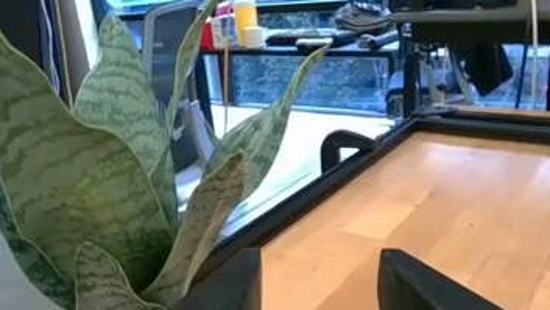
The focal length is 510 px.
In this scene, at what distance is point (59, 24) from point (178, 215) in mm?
4448

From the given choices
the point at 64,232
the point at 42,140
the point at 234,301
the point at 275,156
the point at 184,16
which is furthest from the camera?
the point at 184,16

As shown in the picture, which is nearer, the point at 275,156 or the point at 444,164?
the point at 275,156

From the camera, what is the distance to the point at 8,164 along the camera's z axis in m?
0.150

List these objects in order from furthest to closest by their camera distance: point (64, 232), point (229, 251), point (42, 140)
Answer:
point (229, 251), point (64, 232), point (42, 140)

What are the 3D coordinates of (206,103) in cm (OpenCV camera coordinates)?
(-42.9, -31.7, 318.4)

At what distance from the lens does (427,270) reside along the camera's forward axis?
0.089m

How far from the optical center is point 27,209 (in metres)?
0.164

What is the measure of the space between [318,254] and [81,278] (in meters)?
0.307

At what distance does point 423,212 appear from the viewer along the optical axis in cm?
53.7

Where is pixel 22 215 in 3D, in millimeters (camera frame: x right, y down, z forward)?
(-83, 20, 164)

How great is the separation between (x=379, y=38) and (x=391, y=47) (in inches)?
4.34

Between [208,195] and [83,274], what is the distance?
5.7cm

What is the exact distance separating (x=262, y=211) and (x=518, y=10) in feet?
2.582

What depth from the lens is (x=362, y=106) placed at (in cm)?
362.1

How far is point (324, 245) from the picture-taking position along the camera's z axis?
0.488 m

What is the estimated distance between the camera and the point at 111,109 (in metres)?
0.260

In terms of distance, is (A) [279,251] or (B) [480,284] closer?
(B) [480,284]

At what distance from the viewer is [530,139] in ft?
2.359

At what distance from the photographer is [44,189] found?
16.1 centimetres

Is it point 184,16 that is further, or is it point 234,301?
point 184,16

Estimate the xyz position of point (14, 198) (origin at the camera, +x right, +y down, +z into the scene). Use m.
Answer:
(-0.082, 0.014, 0.158)

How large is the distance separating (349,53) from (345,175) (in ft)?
5.544
